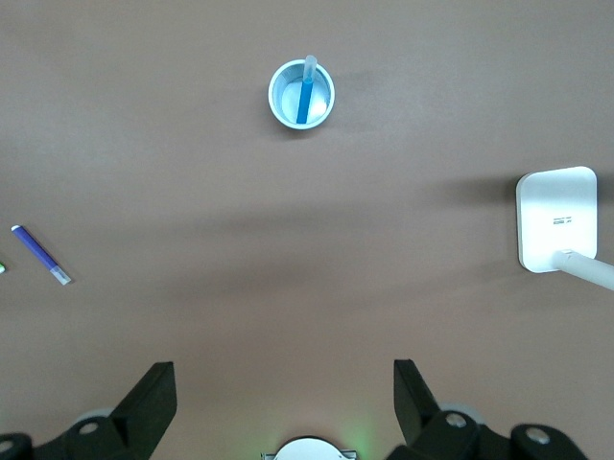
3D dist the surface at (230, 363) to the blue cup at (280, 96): 49 centimetres
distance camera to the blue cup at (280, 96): 57 centimetres
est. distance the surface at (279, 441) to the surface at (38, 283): 55 centimetres
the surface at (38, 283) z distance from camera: 68 centimetres
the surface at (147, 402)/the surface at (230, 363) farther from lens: the surface at (230, 363)
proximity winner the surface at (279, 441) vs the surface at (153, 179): the surface at (153, 179)
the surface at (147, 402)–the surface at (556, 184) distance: 66 centimetres
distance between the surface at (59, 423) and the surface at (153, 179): 54 centimetres
